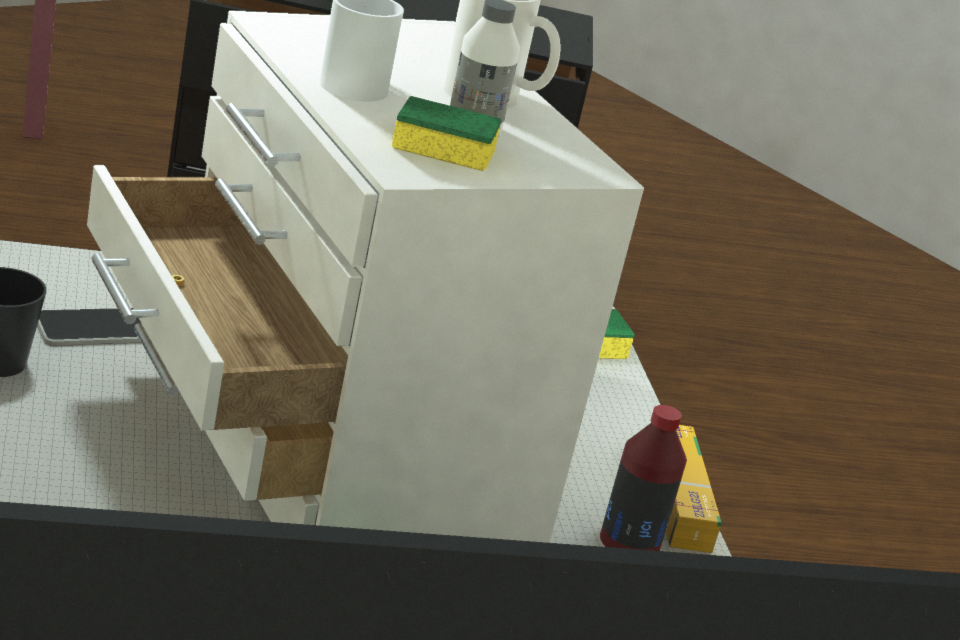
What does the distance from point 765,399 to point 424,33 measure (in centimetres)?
201.5

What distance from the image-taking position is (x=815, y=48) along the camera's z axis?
15.939 feet

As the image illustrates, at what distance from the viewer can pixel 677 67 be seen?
5.23 meters

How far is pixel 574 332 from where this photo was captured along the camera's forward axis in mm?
1716

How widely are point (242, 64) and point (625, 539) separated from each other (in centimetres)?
63.2

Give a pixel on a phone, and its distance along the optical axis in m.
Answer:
[86,327], 2.052 m

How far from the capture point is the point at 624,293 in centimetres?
410.2

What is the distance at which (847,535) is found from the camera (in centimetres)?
335.4

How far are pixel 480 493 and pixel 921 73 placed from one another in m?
3.19

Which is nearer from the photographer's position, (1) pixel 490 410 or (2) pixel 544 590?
(2) pixel 544 590

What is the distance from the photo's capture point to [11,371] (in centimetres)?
193.9

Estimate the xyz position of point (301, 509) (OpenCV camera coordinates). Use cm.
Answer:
(-17.2, 18.2, 170.8)

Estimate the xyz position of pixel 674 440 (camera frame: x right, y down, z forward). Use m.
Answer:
(0.200, 0.124, 1.828)

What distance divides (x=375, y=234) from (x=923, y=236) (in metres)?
3.40

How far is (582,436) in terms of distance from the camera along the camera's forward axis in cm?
207.8

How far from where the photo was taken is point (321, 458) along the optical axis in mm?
1677

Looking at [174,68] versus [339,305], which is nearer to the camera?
[339,305]

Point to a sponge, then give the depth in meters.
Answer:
[446,133], 1.613 meters

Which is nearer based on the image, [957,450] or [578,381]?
[578,381]
